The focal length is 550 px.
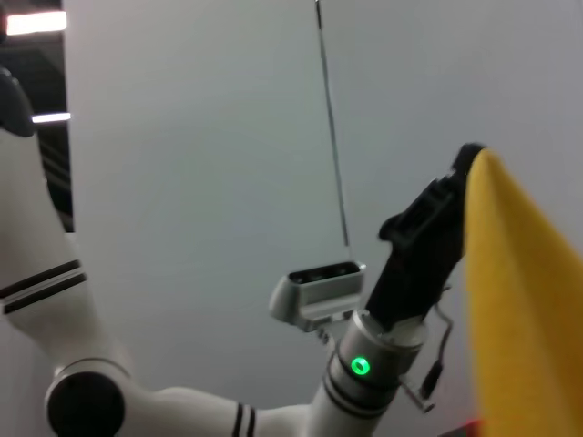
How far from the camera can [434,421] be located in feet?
2.57

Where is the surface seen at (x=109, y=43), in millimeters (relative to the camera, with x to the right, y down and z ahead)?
(-276, -260, 819)

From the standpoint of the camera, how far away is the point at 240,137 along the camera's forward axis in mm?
815

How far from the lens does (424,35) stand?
2.770ft

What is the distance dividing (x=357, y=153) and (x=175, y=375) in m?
0.41

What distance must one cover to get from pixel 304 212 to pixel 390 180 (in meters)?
0.14

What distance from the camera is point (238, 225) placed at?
0.80 m

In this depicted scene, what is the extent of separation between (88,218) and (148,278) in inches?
4.72

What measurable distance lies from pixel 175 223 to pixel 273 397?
28.2 cm

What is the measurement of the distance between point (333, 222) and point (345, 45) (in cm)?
27.1

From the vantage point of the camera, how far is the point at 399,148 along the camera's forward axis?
0.83m

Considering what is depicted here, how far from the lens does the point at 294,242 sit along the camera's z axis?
0.80 metres

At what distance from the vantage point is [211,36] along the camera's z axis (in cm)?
82.8

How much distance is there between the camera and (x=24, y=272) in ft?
1.40

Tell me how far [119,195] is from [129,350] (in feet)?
0.72

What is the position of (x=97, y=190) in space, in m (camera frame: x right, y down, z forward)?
(-0.287, -0.042, 0.793)

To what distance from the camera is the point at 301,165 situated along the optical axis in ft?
2.68

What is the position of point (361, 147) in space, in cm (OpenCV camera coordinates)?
(9.5, -10.9, 82.4)
